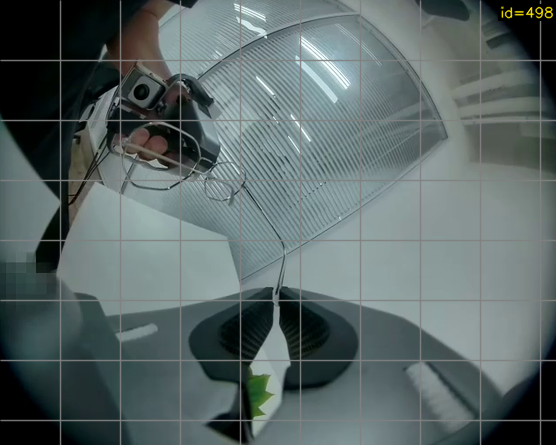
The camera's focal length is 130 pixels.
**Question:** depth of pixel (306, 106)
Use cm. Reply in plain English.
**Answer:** Roughly 49.7 centimetres.

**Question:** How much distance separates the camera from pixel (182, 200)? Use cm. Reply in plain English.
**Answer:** About 60.9 centimetres from the camera.

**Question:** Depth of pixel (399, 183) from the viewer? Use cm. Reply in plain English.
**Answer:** 54.5 centimetres from the camera.

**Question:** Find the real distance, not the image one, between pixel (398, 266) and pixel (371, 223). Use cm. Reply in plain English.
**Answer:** Approximately 23.8 centimetres.

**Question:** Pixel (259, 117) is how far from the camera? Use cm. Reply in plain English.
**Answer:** It's 51.9 centimetres away.

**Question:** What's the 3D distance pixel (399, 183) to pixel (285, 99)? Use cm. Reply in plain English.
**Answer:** ~71.3 centimetres

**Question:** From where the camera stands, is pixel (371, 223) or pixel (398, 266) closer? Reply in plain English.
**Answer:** Going with pixel (398, 266).

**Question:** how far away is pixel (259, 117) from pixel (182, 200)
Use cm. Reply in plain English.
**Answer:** That's roughly 56.8 centimetres.

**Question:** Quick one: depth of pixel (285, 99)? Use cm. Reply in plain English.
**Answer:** I'd estimate 48.5 centimetres.

